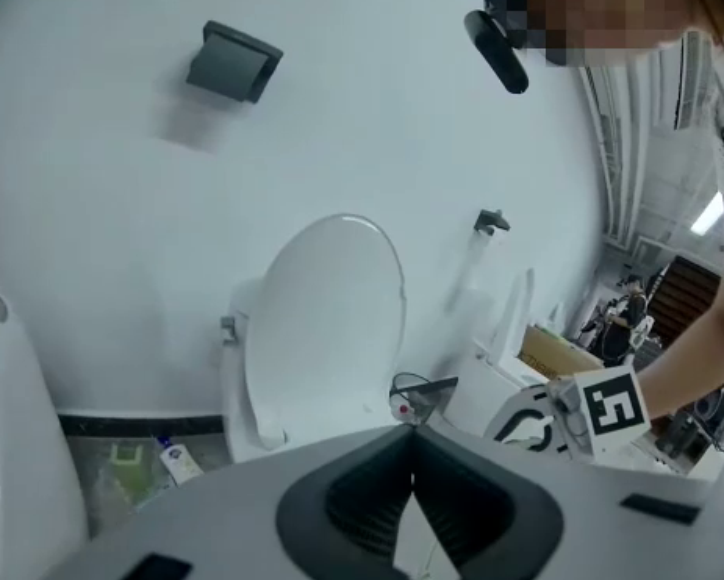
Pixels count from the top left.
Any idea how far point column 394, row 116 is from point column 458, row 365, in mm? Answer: The distance of point column 394, row 116 from point column 458, row 365 is about 1418 millimeters.
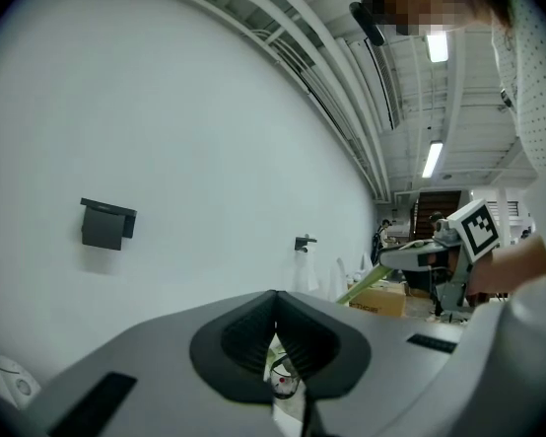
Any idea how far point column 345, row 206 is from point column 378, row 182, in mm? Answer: The distance of point column 345, row 206 from point column 378, row 182 is about 1678 millimeters.
